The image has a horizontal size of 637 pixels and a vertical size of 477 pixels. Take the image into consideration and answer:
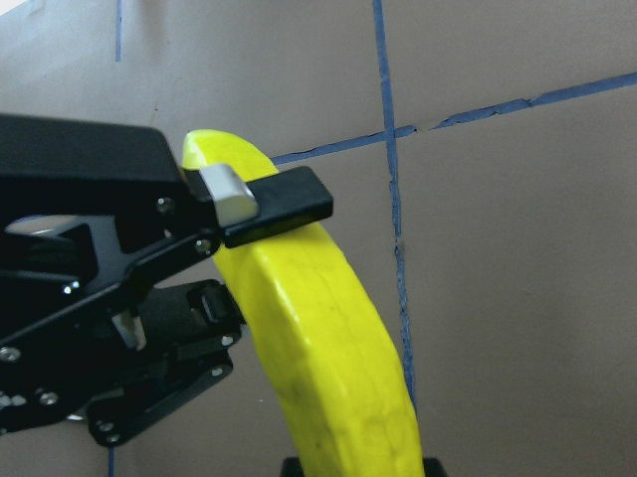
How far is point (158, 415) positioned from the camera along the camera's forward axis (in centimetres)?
17.2

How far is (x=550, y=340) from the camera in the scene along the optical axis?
37.4cm

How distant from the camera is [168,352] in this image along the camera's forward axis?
167mm

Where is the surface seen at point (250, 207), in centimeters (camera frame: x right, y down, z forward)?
(-2.2, -0.9, 14.3)

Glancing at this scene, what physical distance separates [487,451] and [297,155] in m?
0.341

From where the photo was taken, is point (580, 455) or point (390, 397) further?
point (580, 455)

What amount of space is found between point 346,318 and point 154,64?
2.011 ft

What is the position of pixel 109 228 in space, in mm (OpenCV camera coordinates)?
(-65, -3, 143)

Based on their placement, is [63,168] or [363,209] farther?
[363,209]

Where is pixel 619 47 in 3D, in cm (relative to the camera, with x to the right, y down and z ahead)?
(24.6, -15.6, 37.6)

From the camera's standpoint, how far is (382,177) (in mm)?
459

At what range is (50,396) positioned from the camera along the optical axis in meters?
0.143

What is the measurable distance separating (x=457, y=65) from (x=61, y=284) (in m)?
0.408

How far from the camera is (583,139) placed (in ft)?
1.247

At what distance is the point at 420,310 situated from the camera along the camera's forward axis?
0.426 metres

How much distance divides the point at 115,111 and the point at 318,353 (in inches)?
25.50

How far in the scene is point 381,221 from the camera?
0.454 m

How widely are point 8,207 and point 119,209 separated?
0.083 ft

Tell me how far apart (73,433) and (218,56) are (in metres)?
0.541

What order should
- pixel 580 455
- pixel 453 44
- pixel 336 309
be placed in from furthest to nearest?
pixel 453 44 → pixel 580 455 → pixel 336 309

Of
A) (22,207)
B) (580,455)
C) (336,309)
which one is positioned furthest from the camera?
(580,455)

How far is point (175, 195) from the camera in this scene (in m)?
0.130

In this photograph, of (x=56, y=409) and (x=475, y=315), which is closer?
(x=56, y=409)
